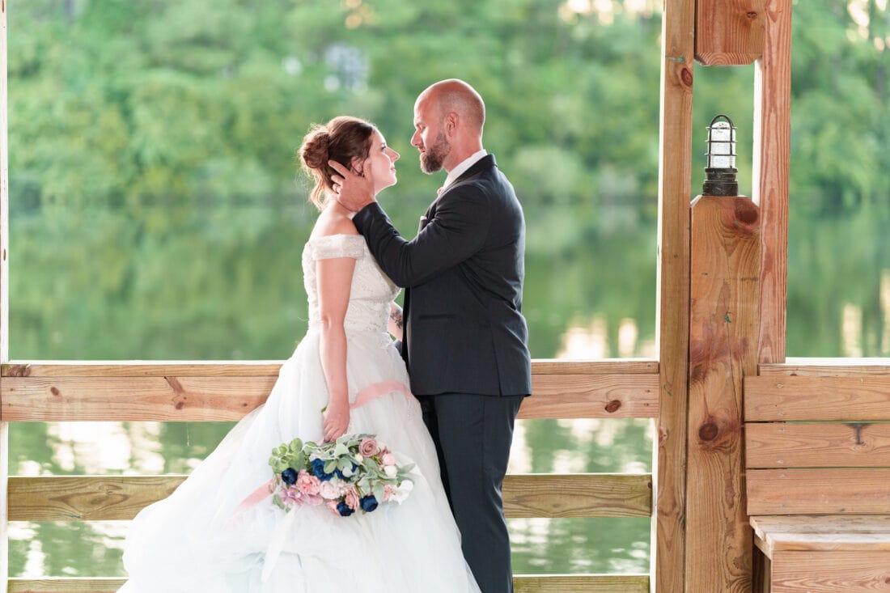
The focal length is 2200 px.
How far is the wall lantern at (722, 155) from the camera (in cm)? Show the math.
Endpoints: (720, 113), (720, 196)
Physical size ≈ 22.4 cm
Apparent size = 196 − 113 = 83 px
Depth = focal length × physical size / apparent size = 2200 × 22.4 / 83 = 593.7 cm
